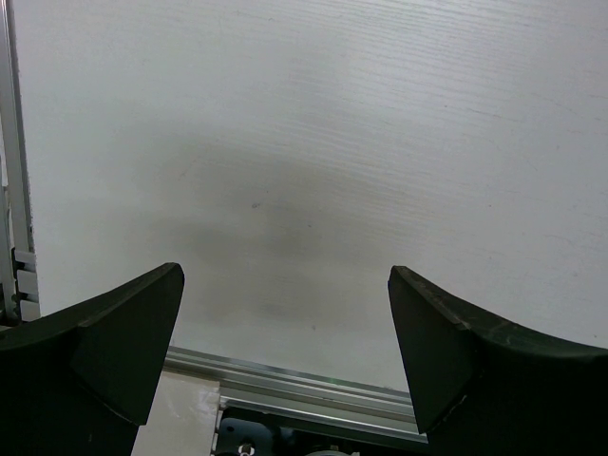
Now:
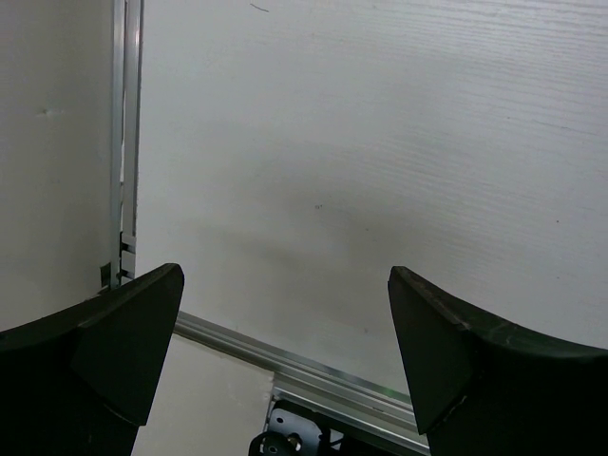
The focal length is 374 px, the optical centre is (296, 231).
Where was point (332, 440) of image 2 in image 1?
[284, 438]
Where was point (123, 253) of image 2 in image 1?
[20, 272]
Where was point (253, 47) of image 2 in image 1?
[166, 23]
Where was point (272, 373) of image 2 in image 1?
[217, 383]
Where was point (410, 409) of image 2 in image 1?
[359, 395]
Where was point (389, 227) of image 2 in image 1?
[333, 221]
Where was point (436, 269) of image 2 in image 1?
[380, 259]
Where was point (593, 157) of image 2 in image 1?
[519, 143]
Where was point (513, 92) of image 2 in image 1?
[450, 80]
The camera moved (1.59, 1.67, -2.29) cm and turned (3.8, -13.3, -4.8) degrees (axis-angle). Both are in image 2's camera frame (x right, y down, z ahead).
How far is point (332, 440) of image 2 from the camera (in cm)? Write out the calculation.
In image 1: (284, 438)
Lens distortion: small
Without the rotation = (284, 438) rotated by (-3.8, 13.3, 4.8) degrees = (353, 477)
Shift in y = 477 - 440 = 37 px
Pixels from centre = 477 - 231 = 246 px
Depth = (focal length * move down - pixels from centre * move ahead) / shift = (374 * 1.67 - 246 * (-2.29)) / 37 = (624.58 - (-563.34)) / 37 = 1187.92 / 37 = 32.1 cm
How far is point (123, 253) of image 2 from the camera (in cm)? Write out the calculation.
In image 1: (20, 272)
Lens distortion: small
Without the rotation = (20, 272) rotated by (-3.8, 13.3, 4.8) degrees = (132, 273)
Shift in y = 273 - 253 = 20 px
Pixels from centre = 273 - 231 = 42 px
Depth = (focal length * move down - pixels from centre * move ahead) / shift = (374 * 1.67 - 42 * (-2.29)) / 20 = (624.58 - (-96.18)) / 20 = 720.76 / 20 = 36.0 cm
